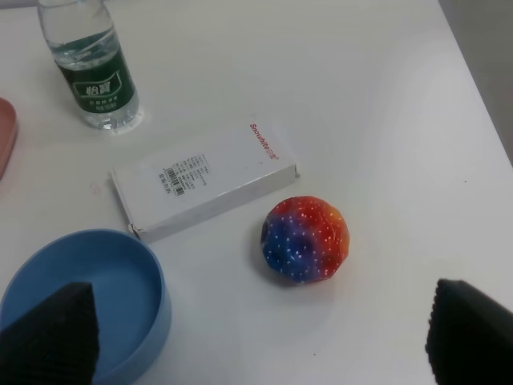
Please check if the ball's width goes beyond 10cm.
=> No
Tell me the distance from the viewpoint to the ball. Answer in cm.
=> About 35.4cm from the camera.
